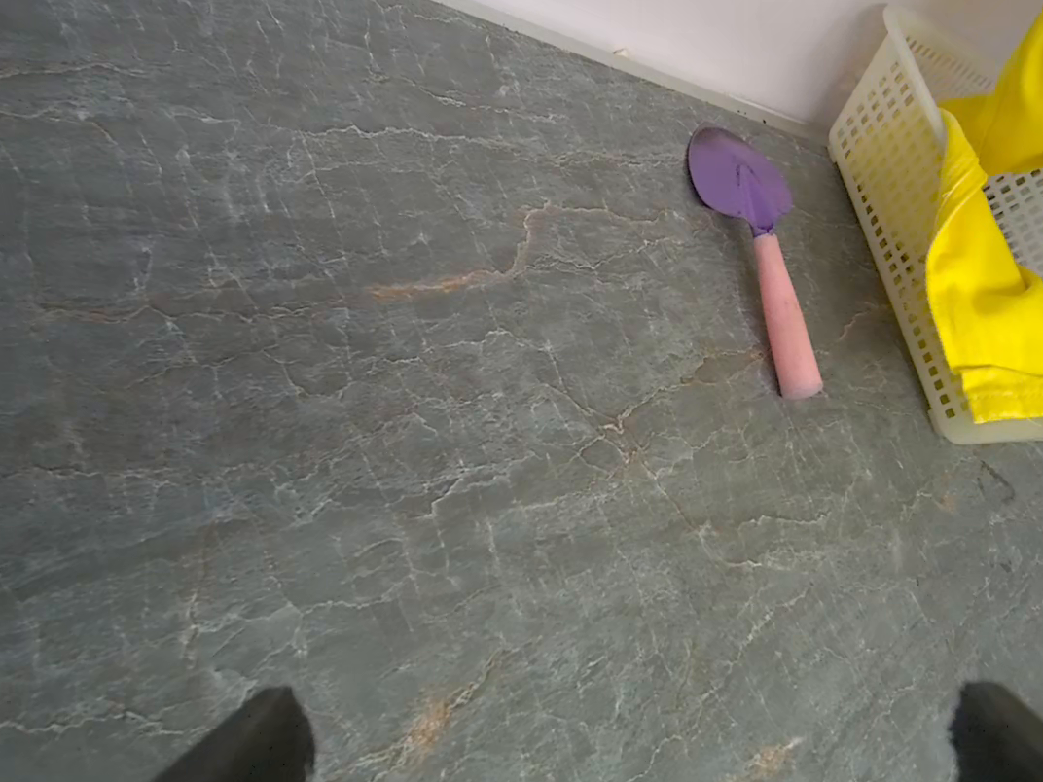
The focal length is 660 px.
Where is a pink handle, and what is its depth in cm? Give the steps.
Position in the image: (797, 373)
Edge pixels: (760, 234), (804, 397)
Size in pixels = sqrt((804 - 760)**2 + (397 - 234)**2) = 169 px
Real size ~ 10.3 cm
Distance from the camera = focal length * real size / size in pixels = 660 * 10.3 / 169 = 40.2 cm
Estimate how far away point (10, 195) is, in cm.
23.6
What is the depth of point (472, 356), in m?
0.310
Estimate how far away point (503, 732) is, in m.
0.251
